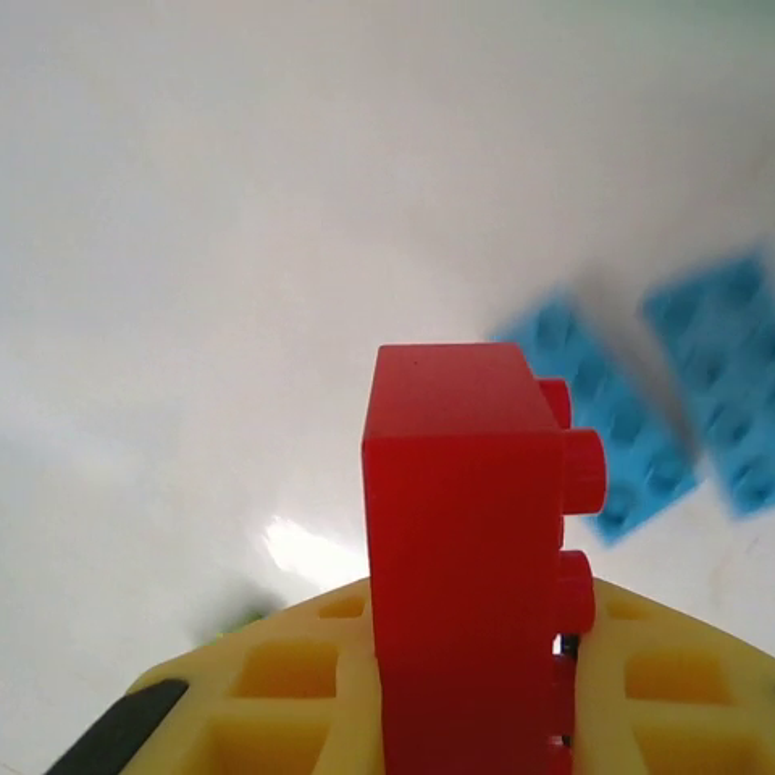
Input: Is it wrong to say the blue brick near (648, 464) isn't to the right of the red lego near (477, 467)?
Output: Yes
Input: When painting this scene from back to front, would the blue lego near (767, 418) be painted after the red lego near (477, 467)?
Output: No
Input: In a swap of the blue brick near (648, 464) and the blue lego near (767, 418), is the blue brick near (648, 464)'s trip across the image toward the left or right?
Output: Right
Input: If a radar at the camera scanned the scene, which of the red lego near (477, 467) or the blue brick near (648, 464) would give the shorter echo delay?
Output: The red lego
